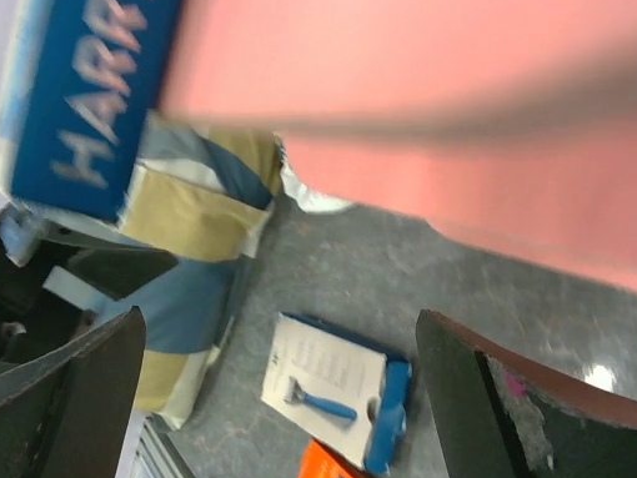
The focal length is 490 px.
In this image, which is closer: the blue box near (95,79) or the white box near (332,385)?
Closer: the blue box
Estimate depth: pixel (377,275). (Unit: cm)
I'd say 55 centimetres.
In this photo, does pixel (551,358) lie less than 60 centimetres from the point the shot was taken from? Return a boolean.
true
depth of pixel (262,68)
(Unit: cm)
10 centimetres, roughly.
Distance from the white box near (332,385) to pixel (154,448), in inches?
The distance is about 22 inches.
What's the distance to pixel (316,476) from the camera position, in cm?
53 centimetres.
